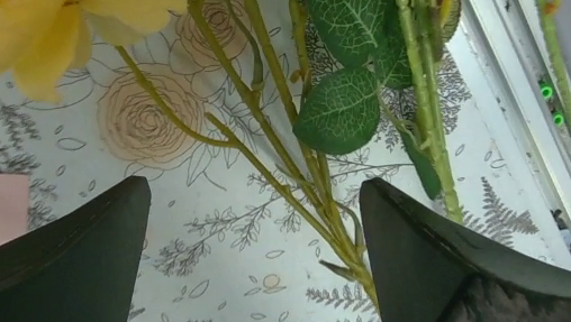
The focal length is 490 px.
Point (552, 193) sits 271 mm from the camera.
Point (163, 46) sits 170 mm from the camera.
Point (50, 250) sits 87 mm from the camera.
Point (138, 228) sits 137 mm from the camera.
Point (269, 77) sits 185 mm from the camera.
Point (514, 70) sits 229 mm from the camera.
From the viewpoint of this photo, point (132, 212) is 128 mm away.
